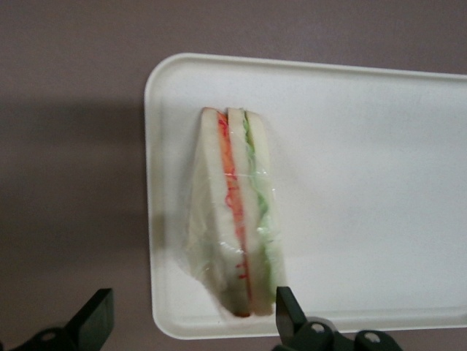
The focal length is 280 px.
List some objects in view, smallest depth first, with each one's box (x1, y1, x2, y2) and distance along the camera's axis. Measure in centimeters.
wrapped sandwich: [186, 107, 285, 317], 17.0 cm
white tray: [145, 54, 467, 339], 26.3 cm

